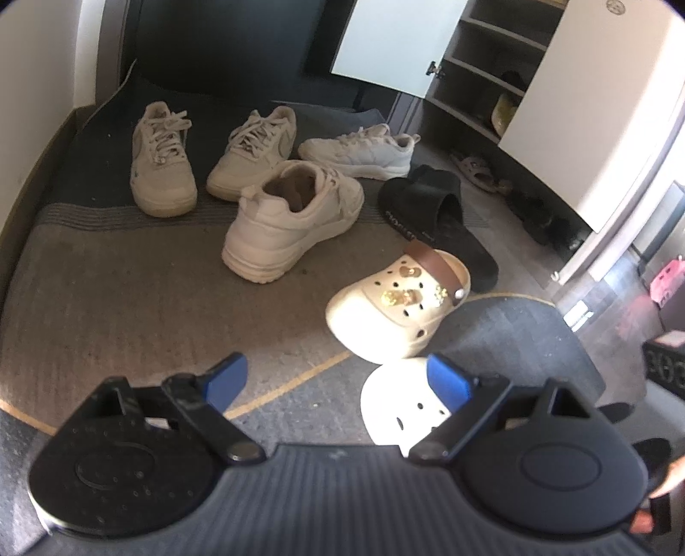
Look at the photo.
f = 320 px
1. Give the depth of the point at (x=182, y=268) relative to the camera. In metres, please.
Its depth is about 0.366 metres.
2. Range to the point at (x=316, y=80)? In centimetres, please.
I'd say 97.8 centimetres.
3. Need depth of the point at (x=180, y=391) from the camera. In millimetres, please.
Depth: 80 millimetres.
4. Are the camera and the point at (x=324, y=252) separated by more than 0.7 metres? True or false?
false
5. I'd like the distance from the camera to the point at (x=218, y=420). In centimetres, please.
Its depth is about 7.1 centimetres.
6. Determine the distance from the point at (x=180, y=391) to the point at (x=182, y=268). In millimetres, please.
Somewhere around 329 millimetres.
